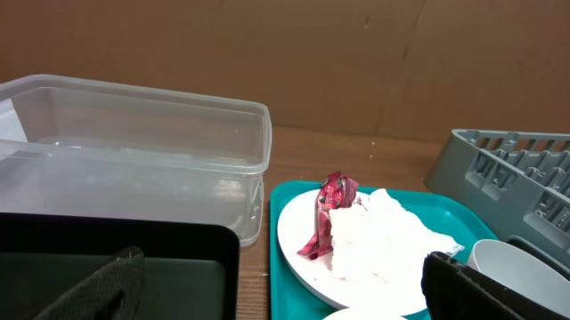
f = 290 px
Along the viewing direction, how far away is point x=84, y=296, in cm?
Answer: 6.7
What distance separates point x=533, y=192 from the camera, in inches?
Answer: 13.9
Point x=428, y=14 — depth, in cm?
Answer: 54.4
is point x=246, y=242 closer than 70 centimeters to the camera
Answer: yes
